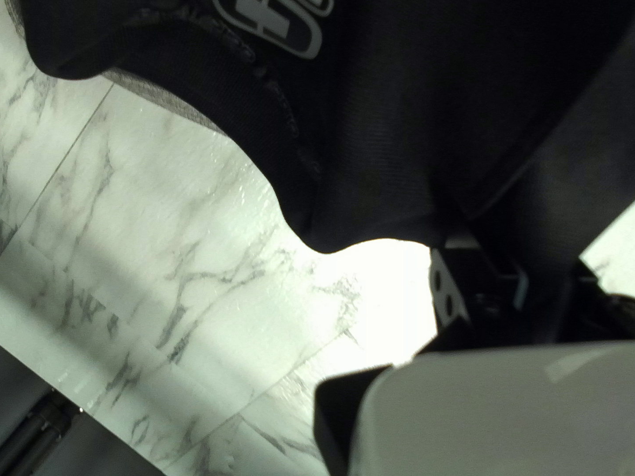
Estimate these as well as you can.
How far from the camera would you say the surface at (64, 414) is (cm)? 57.8
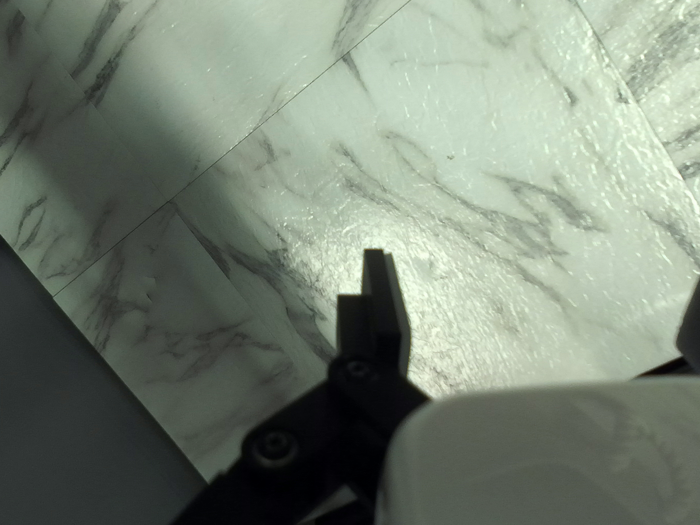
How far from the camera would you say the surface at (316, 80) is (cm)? 36.4
